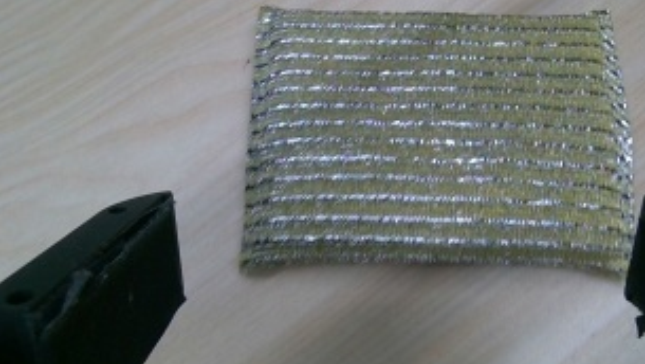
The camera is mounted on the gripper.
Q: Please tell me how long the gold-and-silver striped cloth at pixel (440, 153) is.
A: around 13.3 centimeters
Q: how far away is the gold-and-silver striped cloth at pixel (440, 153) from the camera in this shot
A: around 15.6 centimeters
